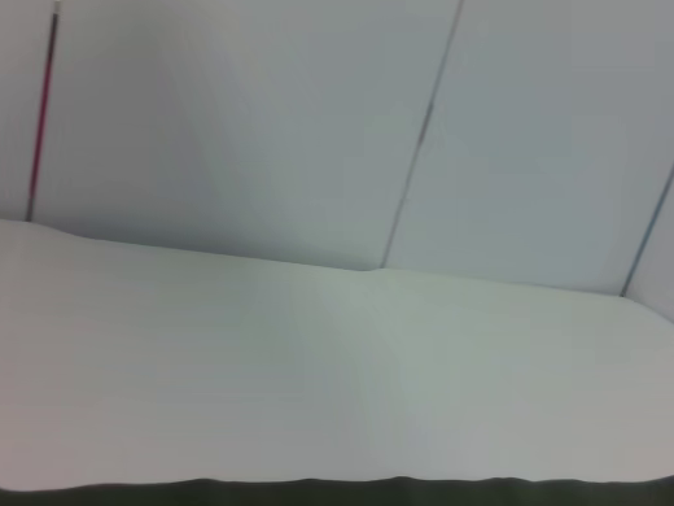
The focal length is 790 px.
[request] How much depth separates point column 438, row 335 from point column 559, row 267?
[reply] 0.253m
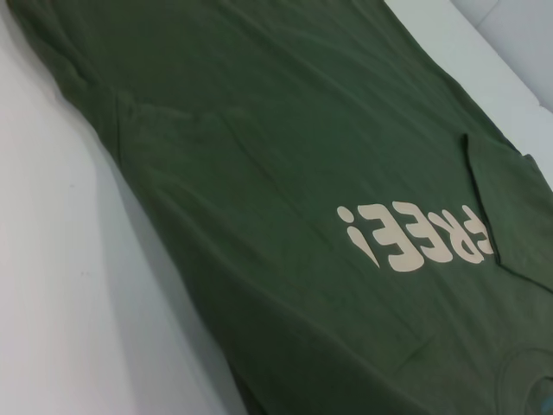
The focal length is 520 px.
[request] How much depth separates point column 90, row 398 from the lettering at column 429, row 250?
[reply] 0.180m
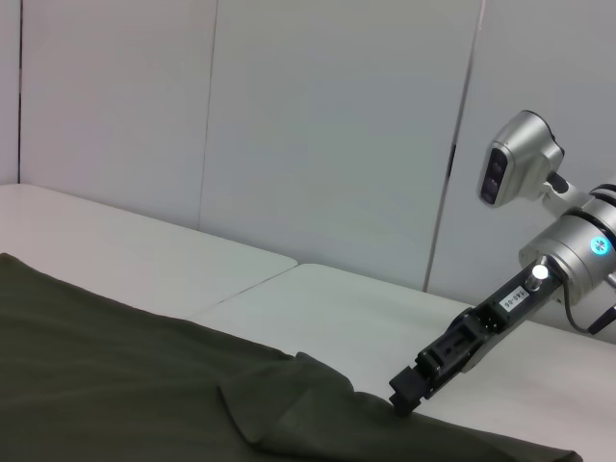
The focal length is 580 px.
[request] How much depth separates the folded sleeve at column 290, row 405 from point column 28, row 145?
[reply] 0.609m
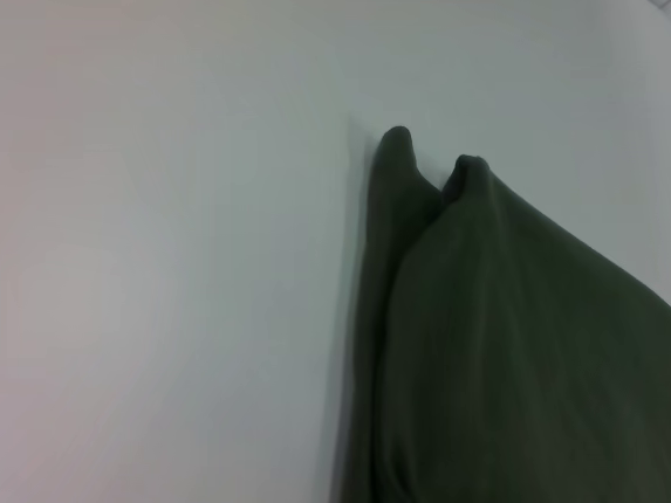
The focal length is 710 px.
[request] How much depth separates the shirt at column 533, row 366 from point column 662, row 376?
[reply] 0.084m
